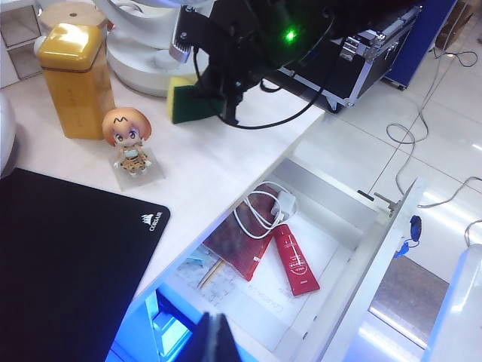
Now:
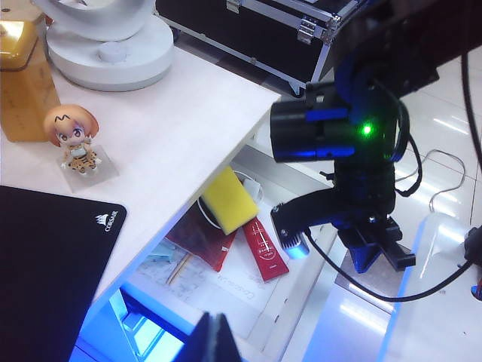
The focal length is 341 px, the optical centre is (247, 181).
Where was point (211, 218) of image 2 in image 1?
[245, 227]
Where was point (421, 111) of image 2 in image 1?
[459, 134]
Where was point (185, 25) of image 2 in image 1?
hidden
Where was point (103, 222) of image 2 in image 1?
[148, 222]
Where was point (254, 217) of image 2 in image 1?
[288, 230]
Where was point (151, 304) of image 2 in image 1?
[182, 305]
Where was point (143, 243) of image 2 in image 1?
[184, 245]
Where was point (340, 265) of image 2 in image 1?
[376, 288]
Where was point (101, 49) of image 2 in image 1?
[156, 56]
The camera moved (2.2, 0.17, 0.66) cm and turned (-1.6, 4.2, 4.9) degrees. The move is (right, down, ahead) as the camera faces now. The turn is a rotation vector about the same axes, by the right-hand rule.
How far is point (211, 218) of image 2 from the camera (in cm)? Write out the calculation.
Same point in image 1: (245, 227)
Lens distortion: small
Corrected for the turn = (245, 227) rotated by (1.6, -4.2, -4.9) degrees = (224, 219)
Disparity in x = 224 - 211 = 13 px
Pixels from centre = 224 - 247 = -23 px
Depth = (focal length × move right - pixels from centre × move ahead) / disparity = (341 × 2.2 - (-23) × 0.66) / 13 = (750.2 - (-15.18)) / 13 = 765.38 / 13 = 58.9 cm
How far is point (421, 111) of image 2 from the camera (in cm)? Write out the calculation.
Same point in image 1: (459, 134)
Lens distortion: small
Corrected for the turn = (459, 134) rotated by (1.6, -4.2, -4.9) degrees = (422, 110)
Disparity in x = 422 - 421 = 1 px, too small to triangulate
Depth by eye ≈ 195.7 cm
